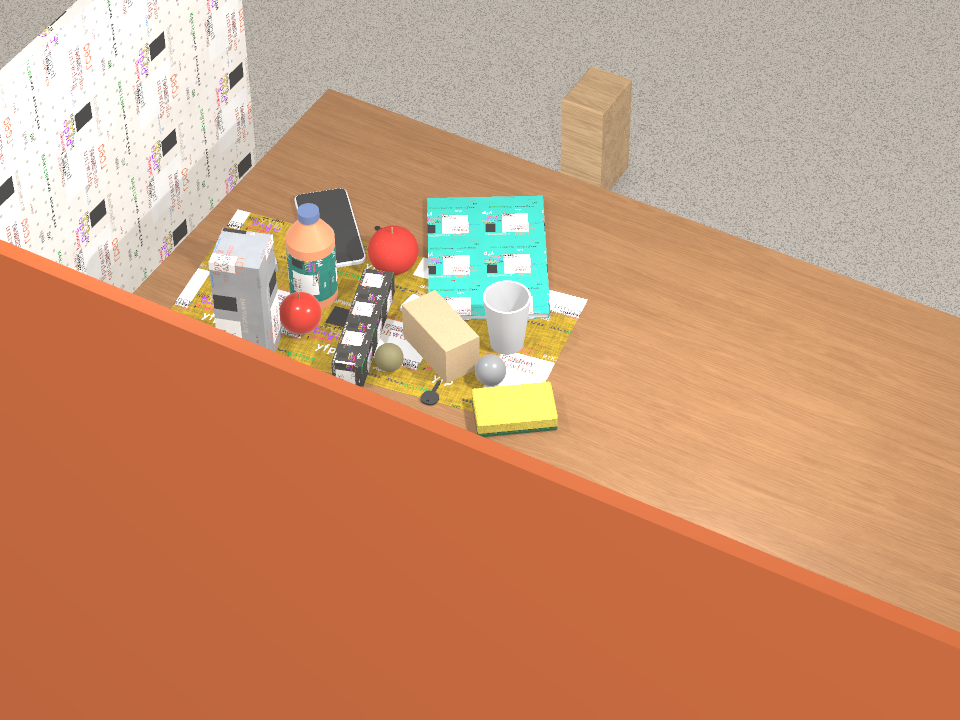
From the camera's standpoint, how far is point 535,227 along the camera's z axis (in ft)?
12.232

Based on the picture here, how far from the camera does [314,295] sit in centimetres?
360.6

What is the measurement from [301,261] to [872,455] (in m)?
0.817

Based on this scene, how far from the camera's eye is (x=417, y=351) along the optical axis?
356.3cm

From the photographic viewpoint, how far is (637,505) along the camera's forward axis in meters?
2.723

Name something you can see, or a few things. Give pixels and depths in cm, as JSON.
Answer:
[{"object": "sponge", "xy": [514, 409], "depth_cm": 345.2}, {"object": "ball", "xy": [490, 370], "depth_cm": 348.8}]

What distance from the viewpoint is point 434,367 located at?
3534 millimetres

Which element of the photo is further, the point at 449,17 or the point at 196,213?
the point at 449,17

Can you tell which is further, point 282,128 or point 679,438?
point 282,128

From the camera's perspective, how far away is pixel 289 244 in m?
3.559

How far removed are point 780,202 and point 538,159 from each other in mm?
501

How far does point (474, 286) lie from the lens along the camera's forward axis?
143.40 inches

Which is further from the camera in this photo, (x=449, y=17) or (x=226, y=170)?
(x=449, y=17)

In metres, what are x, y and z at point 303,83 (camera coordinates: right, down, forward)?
(-0.372, -0.583, 5.474)

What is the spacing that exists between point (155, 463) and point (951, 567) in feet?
3.311

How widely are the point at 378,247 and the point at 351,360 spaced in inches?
8.28

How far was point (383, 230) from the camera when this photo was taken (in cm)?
364.7

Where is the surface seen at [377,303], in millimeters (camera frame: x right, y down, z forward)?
(-141, -78, 3577)
